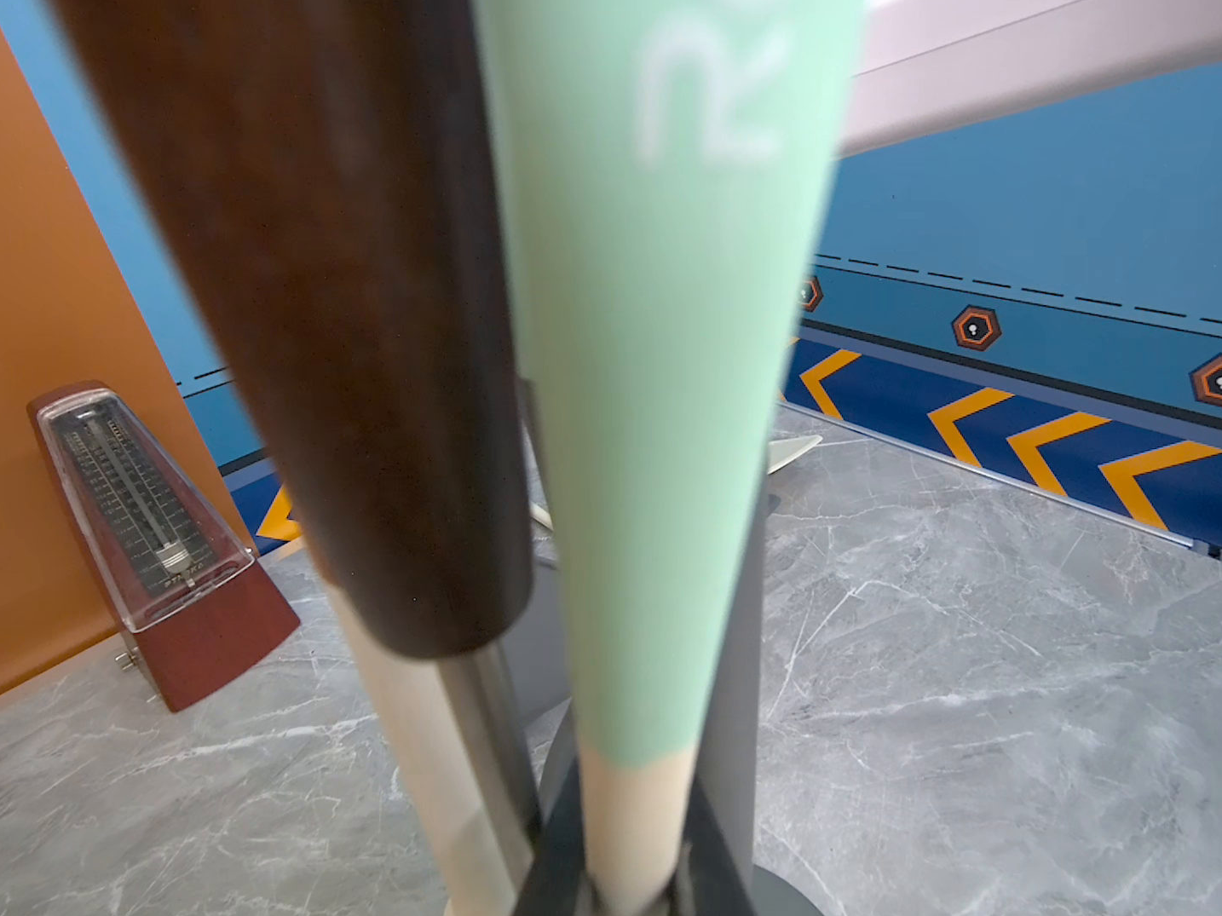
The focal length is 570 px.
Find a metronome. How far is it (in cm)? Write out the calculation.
Location: (188, 590)
Edges: (52, 392), (239, 674)
Size in the image = sqrt((239 - 52)**2 + (674 - 392)**2) = 338 px
Actual size ~ 20.7 cm
Distance = focal length * actual size / size in the image = 570 * 20.7 / 338 = 34.9 cm
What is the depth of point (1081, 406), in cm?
56.2
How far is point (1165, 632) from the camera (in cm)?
41.6
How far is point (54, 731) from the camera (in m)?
0.388
